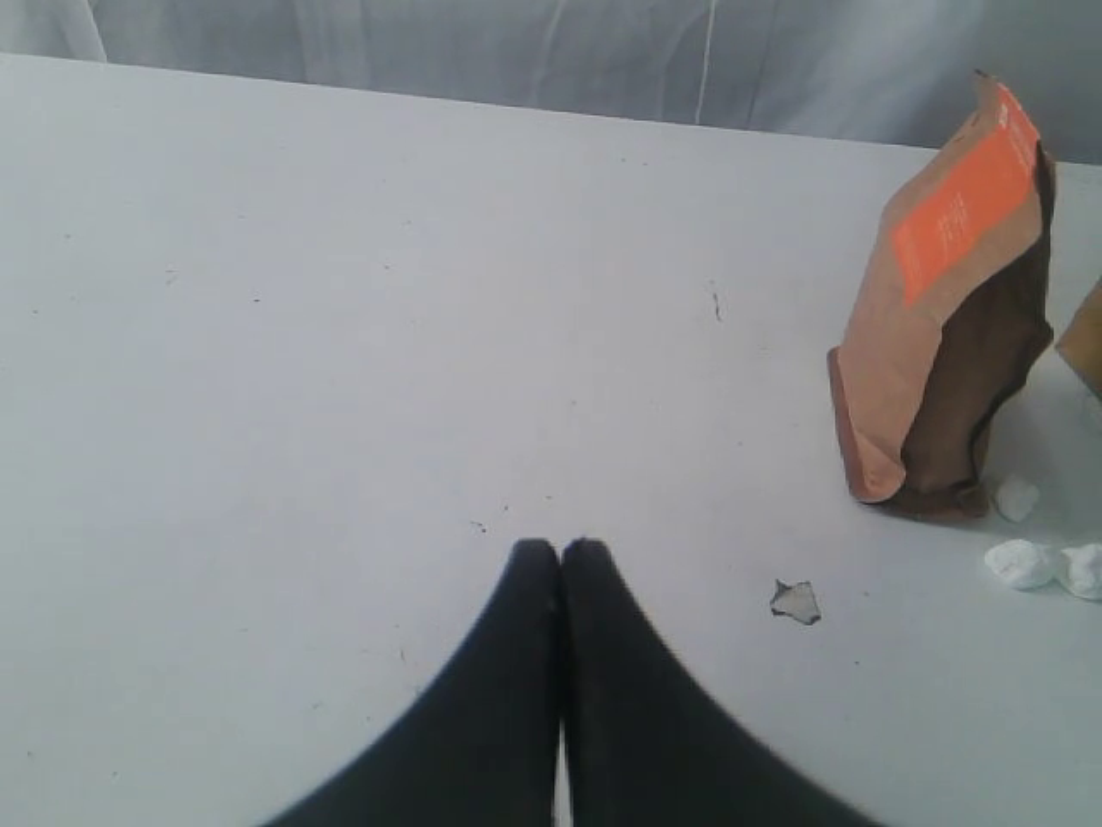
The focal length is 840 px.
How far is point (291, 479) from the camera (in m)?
0.39
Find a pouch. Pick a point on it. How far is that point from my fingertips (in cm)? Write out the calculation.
Where the fingertips would meet: pixel (560, 601), depth ≈ 12.0 cm
Pouch: pixel (939, 328), depth ≈ 33.7 cm
Forward = object depth - fingertip depth = 33.7 - 12.0 = 21.7 cm
Right of the fingertips ≈ 15.3 cm
Down from the fingertips ≈ -5.0 cm
Distance = √(forward² + right² + down²) = √(21.7² + 15.3² + (-5.0)²) = 27.0 cm
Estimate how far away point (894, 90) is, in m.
0.78
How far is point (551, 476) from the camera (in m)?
0.41
